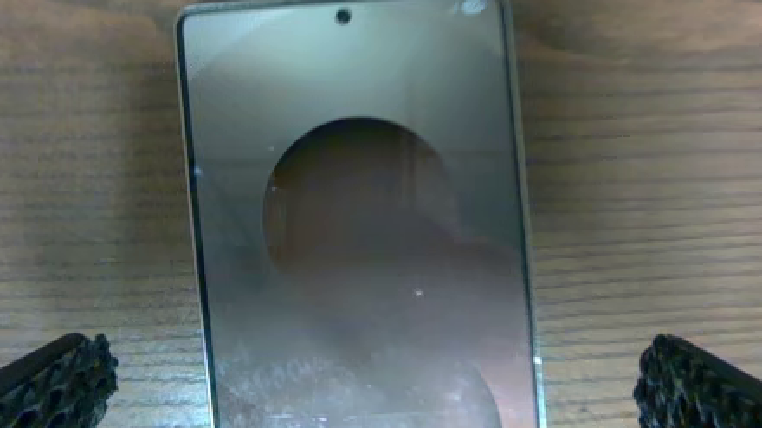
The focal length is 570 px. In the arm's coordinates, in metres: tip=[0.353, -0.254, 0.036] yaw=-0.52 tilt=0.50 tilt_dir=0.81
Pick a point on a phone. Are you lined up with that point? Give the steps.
Phone: at (357, 205)
Where the gripper would land: (350, 319)
Offset right in the image ≈ 0.002 m
Offset up in the image ≈ 0.027 m
Image right, in the arm's axes = (cos(yaw), sin(yaw)) = (cos(-0.52), sin(-0.52)) = (0.868, -0.497)
Image up, in the arm's axes = (-sin(yaw), cos(yaw)) = (0.497, 0.868)
Move = offset right × image right + offset up × image up = 0.002 × (0.868, -0.497) + 0.027 × (0.497, 0.868) = (0.015, 0.022) m
Goal = tip + move = (0.353, -0.254) + (0.015, 0.022) = (0.368, -0.232) m
Distance to move = √(0.015² + 0.022²) = 0.027 m
Lined up (within 0.02 m)? 0.027 ≥ 0.02, so no
